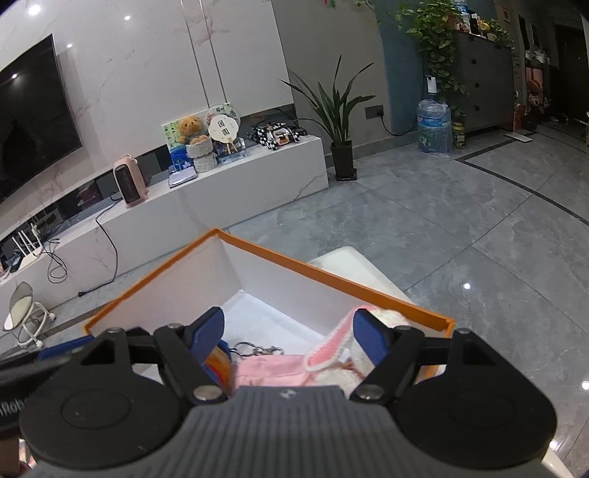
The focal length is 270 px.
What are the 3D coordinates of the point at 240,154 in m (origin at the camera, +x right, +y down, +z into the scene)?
(-0.258, -0.491, 1.386)

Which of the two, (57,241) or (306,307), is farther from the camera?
(57,241)

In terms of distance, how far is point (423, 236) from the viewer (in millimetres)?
1061

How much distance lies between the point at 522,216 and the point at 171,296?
1.498 metres

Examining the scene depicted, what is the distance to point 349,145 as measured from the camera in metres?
1.538

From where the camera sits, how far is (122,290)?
1176 millimetres

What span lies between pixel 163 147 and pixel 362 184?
3.806 feet

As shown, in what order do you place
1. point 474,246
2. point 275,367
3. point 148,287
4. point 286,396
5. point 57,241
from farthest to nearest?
1. point 57,241
2. point 474,246
3. point 148,287
4. point 275,367
5. point 286,396

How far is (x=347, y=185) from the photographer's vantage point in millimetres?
1575

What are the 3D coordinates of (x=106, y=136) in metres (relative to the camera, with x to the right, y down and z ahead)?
(-0.987, -0.597, 1.155)

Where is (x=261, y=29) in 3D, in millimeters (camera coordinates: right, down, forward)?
(-163, -1240, 1196)

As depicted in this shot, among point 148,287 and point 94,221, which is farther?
point 94,221

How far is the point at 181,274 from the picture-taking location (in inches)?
12.94

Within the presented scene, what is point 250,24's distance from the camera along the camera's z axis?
1.159 metres

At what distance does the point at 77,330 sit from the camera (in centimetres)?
99.4

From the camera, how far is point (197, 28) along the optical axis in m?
1.065

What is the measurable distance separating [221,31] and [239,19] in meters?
0.134

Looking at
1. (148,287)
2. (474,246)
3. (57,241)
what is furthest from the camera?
(57,241)

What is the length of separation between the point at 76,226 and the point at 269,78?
4.593ft

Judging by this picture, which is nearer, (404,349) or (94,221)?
(404,349)

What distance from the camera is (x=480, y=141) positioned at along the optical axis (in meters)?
1.890

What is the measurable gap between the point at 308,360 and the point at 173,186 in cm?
125.3

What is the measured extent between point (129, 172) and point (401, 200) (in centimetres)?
133.7
